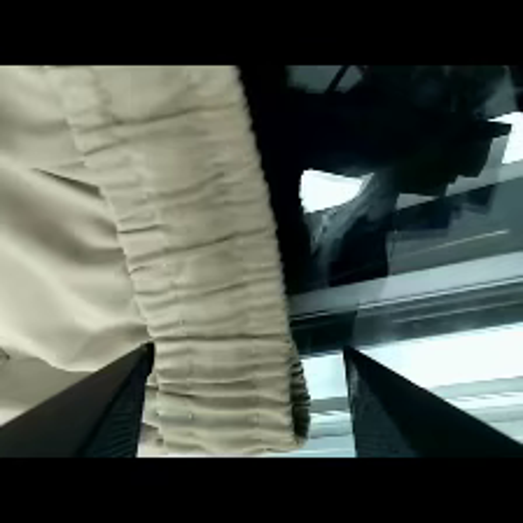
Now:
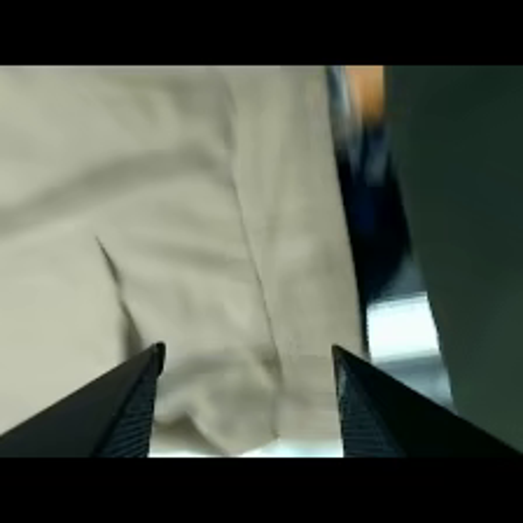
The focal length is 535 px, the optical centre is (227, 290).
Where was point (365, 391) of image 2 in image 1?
on the gripper
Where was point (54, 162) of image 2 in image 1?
out of view
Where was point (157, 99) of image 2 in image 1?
out of view
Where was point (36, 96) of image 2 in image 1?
out of view
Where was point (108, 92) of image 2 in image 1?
out of view
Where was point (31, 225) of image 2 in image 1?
out of view
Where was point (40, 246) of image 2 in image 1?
out of view
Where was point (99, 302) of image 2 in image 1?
out of view
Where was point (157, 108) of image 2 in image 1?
out of view
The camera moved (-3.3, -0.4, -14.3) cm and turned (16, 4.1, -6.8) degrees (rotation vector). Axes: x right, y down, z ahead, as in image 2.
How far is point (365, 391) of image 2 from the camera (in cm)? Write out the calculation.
In image 1: it moves with the camera, so can't triangulate
Depth ≈ 13.3 cm
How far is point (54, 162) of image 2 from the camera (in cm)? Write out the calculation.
In image 1: out of view, so can't triangulate
Depth ≈ 31.1 cm
